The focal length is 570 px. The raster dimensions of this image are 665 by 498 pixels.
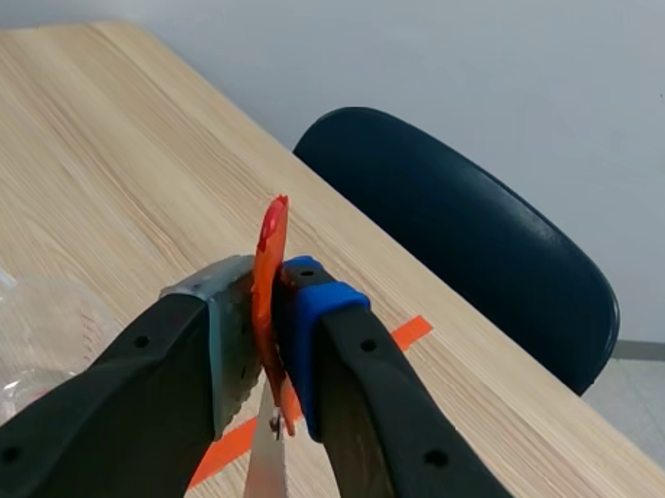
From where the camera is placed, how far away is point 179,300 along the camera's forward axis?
98 mm

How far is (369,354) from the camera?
0.085m

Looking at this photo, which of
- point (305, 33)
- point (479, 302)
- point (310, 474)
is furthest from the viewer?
point (305, 33)

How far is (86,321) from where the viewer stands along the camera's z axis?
0.374 meters

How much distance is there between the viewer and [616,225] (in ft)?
4.200

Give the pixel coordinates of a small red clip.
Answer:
[269, 249]

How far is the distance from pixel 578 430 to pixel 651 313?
121.8 centimetres

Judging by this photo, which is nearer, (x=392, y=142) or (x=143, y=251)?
(x=143, y=251)

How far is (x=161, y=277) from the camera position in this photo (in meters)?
0.504

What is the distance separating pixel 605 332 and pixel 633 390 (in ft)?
4.240

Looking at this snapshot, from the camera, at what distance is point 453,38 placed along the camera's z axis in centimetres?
92.5

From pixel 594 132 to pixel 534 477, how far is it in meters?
0.831

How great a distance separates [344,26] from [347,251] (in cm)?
45.7

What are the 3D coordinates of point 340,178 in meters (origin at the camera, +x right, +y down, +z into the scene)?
(0.009, -0.086, 0.695)

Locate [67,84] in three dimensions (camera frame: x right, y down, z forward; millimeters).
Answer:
(-324, -201, 689)

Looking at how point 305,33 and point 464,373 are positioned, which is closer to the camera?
point 464,373

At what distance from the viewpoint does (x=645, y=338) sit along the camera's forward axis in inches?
63.82

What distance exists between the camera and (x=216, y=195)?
60.8cm
